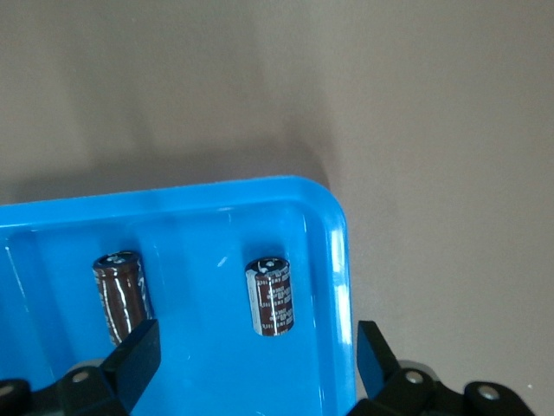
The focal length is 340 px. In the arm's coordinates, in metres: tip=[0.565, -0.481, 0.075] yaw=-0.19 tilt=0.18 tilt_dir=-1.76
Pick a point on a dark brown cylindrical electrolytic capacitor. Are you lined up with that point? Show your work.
Dark brown cylindrical electrolytic capacitor: pixel (268, 273)
Spot straight below the gripper: (263, 288)
Gap right in the picture ≈ 0.003 m
Gap up in the picture ≈ 0.010 m
Picture right, in the arm's axes = (cos(yaw), sin(yaw)) = (cos(-0.19), sin(-0.19)) = (0.982, -0.189)
Picture up, in the arm's axes = (-sin(yaw), cos(yaw)) = (0.189, 0.982)
Move = gap right * picture right + gap up * picture up = 0.003 * (0.982, -0.189) + 0.010 * (0.189, 0.982) = (0.005, 0.009) m
Target = tip + move = (0.565, -0.481) + (0.005, 0.009) = (0.570, -0.472) m
Length of the move = sqrt(0.005^2 + 0.009^2) = 0.010 m
Lined up (within 0.02 m)? 0.010 < 0.02, so yes
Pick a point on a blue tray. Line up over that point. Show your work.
Blue tray: pixel (196, 234)
Spot straight below the gripper: (263, 288)
Gap right in the picture ≈ -0.048 m
Gap up in the picture ≈ 0.026 m
Picture right, in the arm's axes = (cos(yaw), sin(yaw)) = (cos(-0.19), sin(-0.19)) = (0.982, -0.189)
Picture up, in the arm's axes = (-sin(yaw), cos(yaw)) = (0.189, 0.982)
Move = gap right * picture right + gap up * picture up = -0.048 * (0.982, -0.189) + 0.026 * (0.189, 0.982) = (-0.042, 0.035) m
Target = tip + move = (0.565, -0.481) + (-0.042, 0.035) = (0.523, -0.446) m
Length of the move = sqrt((-0.042)^2 + 0.035^2) = 0.055 m
Lined up to begin with (within 0.02 m)? 0.055 >= 0.02, so no
